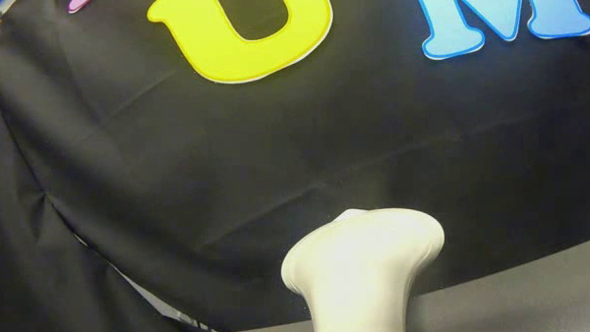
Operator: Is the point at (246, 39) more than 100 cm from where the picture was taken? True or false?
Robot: False.
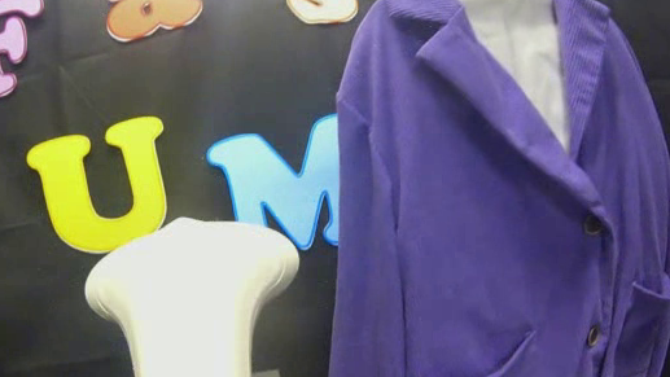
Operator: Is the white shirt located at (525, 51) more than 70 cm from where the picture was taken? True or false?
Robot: False.
